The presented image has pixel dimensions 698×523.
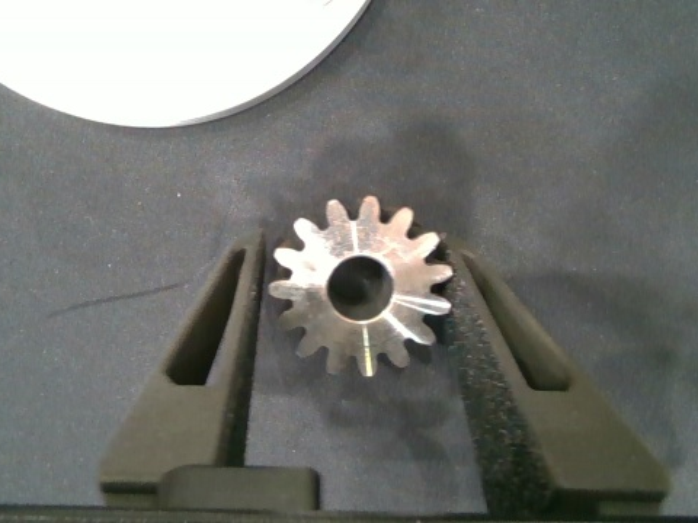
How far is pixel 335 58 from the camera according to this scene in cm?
12.3

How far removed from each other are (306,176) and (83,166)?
61mm

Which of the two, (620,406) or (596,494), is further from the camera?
(620,406)

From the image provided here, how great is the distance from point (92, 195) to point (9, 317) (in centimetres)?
4.4

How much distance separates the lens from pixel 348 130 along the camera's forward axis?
0.414ft

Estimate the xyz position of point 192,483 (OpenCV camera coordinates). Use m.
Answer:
(-0.020, 0.029, 0.060)

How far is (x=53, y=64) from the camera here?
0.370ft

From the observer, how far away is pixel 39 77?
0.370 feet

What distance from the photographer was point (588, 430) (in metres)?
0.074

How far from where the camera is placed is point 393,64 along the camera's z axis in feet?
0.409

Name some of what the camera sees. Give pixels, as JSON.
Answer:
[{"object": "planetary gear", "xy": [362, 285]}]

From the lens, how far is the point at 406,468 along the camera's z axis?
0.141 metres

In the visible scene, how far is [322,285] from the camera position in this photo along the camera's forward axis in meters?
0.112

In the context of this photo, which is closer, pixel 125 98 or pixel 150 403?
pixel 150 403

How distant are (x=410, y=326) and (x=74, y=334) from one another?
95 millimetres

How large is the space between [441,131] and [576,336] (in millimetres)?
69

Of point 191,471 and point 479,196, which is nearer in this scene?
point 191,471

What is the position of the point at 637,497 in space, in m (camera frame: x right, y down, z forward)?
(0.038, 0.032, 0.066)
